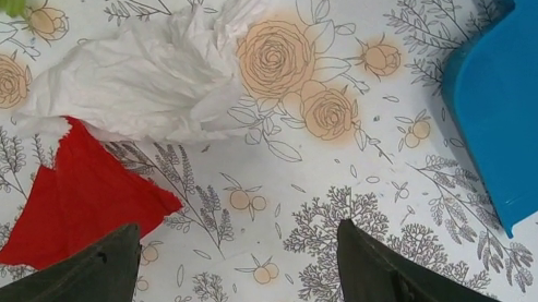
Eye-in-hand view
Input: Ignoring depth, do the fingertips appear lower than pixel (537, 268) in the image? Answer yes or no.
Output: no
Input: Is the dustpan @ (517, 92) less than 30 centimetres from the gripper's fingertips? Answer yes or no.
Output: yes
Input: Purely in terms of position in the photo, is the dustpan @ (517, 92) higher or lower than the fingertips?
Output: higher
